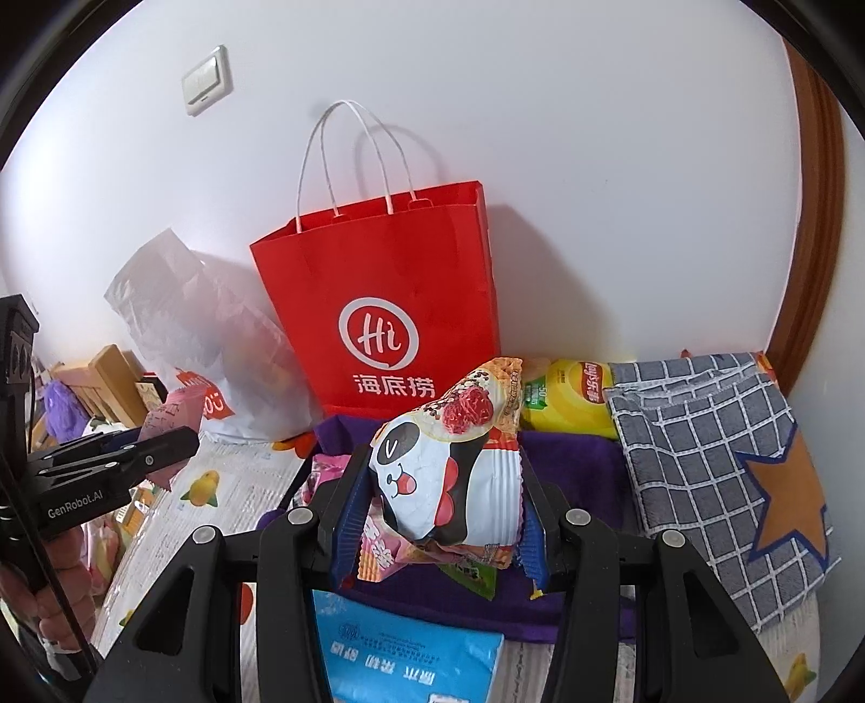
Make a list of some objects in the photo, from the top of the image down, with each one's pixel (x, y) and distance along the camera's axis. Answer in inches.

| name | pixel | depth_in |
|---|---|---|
| red paper bag | [384, 304] | 11.6 |
| white plastic bag | [188, 326] | 11.7 |
| yellow chip bag | [563, 395] | 14.4 |
| purple cloth bag | [590, 471] | 11.9 |
| green snack package | [480, 579] | 9.3 |

